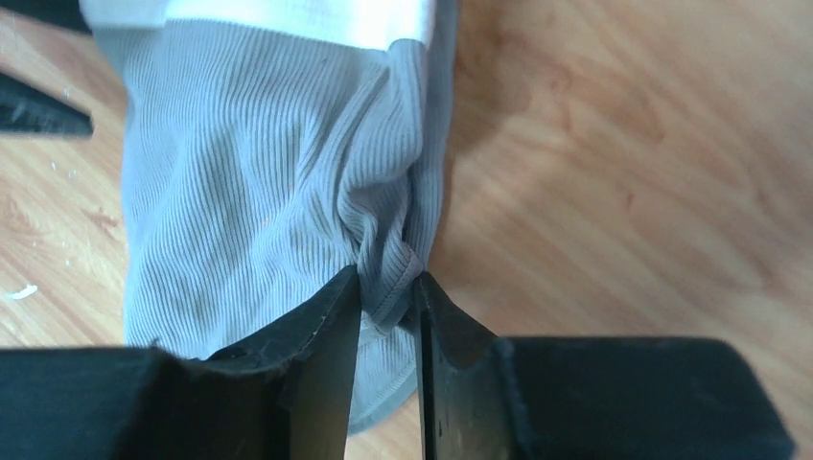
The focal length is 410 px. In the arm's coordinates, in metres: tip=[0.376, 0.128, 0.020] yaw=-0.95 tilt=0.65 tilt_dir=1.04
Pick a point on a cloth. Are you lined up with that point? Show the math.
Cloth: at (286, 125)
Spot straight below the gripper: (385, 277)
Offset right in the picture ~ -0.034 m
Offset up in the picture ~ 0.054 m
Picture right, in the arm's axes = (cos(yaw), sin(yaw)) = (cos(-0.95), sin(-0.95)) = (0.582, -0.813)
Picture up, in the arm's axes = (-sin(yaw), cos(yaw)) = (0.813, 0.582)
Move = offset right * picture right + offset up * picture up = -0.034 * (0.582, -0.813) + 0.054 * (0.813, 0.582) = (0.024, 0.059) m
Goal = tip + move = (0.376, 0.128) + (0.024, 0.059) = (0.400, 0.187) m
Distance to move = sqrt(0.024**2 + 0.059**2) = 0.064 m
Lined up (within 0.02 m)? 0.064 >= 0.02, so no
